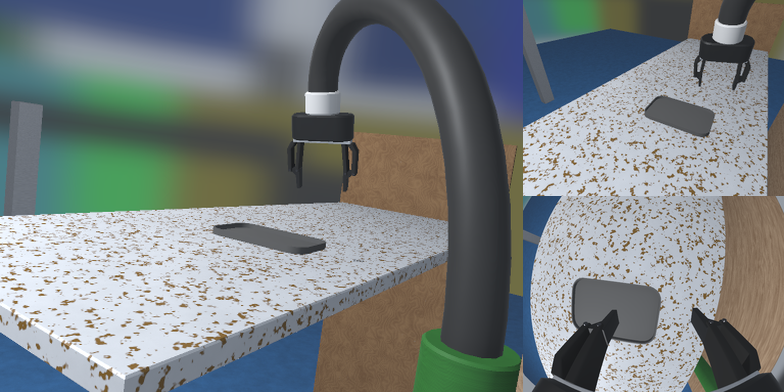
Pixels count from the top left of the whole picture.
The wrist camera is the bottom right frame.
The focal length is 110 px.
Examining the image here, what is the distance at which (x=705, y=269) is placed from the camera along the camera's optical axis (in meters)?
0.242

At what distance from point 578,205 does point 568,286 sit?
265 millimetres

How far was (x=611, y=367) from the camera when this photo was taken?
246mm

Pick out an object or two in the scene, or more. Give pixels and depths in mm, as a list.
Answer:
- tray (621,298): 232 mm

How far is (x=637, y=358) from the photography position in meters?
0.248

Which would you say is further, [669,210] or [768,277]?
[768,277]

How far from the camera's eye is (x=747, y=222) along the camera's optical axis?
1.087 ft

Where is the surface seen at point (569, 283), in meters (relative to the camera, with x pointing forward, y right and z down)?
(0.223, -0.218, -0.027)

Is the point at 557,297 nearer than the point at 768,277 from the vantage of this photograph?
Yes

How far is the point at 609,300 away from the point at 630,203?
262mm

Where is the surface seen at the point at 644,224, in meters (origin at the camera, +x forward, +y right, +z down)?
(0.225, -0.023, -0.167)

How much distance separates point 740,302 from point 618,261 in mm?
532

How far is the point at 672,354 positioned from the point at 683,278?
7.71 inches

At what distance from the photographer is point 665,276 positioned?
0.778 feet

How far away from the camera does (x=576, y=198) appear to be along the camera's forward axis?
198 mm

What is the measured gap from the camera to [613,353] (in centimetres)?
24.3

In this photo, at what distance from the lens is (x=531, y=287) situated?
0.688 ft
